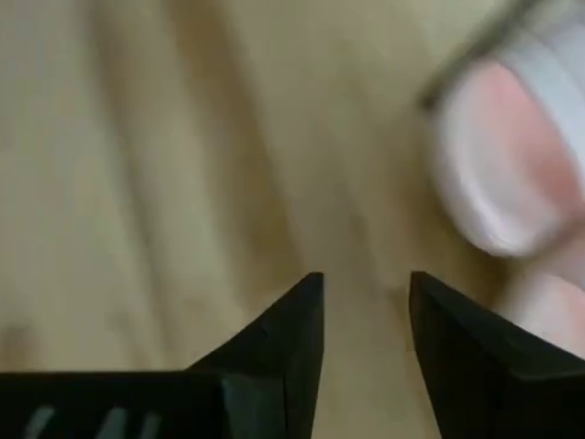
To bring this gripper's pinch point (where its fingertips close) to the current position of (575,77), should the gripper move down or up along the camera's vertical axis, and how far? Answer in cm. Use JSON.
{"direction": "up", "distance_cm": 9.1}

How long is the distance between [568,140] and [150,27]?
9.60 inches

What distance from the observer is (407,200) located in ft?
0.844

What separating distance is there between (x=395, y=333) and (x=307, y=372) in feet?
0.609

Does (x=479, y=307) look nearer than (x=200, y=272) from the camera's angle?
Yes

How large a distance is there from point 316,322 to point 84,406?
0.163ft

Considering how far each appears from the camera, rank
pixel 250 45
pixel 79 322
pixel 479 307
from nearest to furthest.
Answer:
pixel 479 307, pixel 79 322, pixel 250 45

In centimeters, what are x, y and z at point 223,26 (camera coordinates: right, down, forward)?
(-4.3, -12.2, 25.5)

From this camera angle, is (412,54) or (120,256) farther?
(412,54)

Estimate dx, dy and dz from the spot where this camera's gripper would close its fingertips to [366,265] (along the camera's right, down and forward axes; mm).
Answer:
(24, 10, 139)

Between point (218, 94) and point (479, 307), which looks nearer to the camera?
point (479, 307)

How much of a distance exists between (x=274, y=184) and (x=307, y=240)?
0.130 feet

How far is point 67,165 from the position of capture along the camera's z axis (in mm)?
228

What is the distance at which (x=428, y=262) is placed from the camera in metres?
0.253

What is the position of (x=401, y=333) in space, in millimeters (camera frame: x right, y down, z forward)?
(69, 72, 243)

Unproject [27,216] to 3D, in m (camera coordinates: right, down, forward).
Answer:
(-0.137, -0.002, 0.221)

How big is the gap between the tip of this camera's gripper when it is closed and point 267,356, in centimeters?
5.2

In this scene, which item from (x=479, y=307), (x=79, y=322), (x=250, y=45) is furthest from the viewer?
(x=250, y=45)

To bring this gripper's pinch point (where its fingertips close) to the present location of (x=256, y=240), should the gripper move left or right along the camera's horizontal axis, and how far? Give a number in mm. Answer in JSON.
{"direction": "left", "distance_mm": 43}

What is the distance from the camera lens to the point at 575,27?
189 mm

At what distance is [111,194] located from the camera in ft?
0.751

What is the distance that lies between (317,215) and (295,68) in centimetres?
9.7

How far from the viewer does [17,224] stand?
219 millimetres

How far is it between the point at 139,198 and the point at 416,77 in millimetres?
199

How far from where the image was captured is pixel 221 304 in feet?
0.751

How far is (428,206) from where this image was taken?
0.259m

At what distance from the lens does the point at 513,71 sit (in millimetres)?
189
